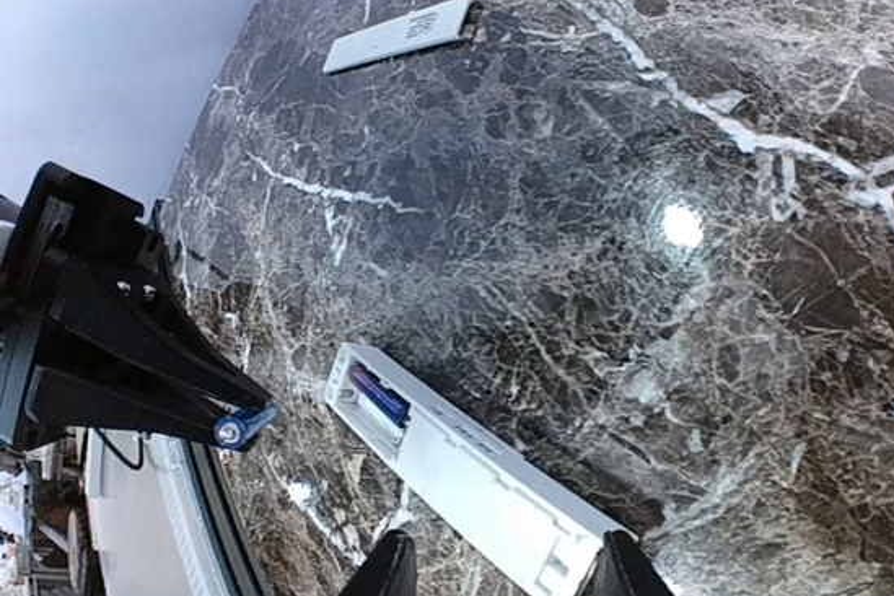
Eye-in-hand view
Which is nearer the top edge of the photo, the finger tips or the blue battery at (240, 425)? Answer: The blue battery at (240, 425).
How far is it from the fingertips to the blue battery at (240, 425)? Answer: Around 4.1 inches.
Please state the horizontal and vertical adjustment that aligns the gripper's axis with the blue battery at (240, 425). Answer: Left 3.3 inches / down 0.9 inches.
